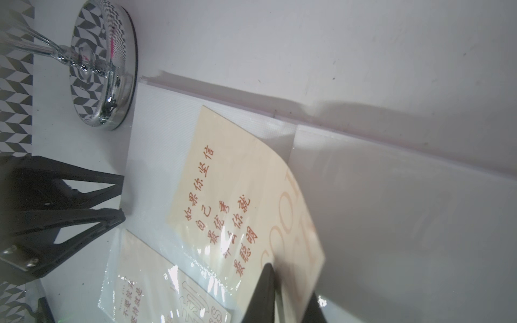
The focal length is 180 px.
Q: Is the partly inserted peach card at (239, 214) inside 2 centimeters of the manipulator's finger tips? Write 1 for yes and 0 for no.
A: 0
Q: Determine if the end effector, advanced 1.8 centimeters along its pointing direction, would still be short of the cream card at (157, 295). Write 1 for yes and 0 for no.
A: 1
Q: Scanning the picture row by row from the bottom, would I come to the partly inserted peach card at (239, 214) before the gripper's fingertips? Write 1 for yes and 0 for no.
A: 0
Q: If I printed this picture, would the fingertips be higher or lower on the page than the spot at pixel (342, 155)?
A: lower
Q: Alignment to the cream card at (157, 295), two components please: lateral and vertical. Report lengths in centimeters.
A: 10.8 centimeters left, 9.3 centimeters down
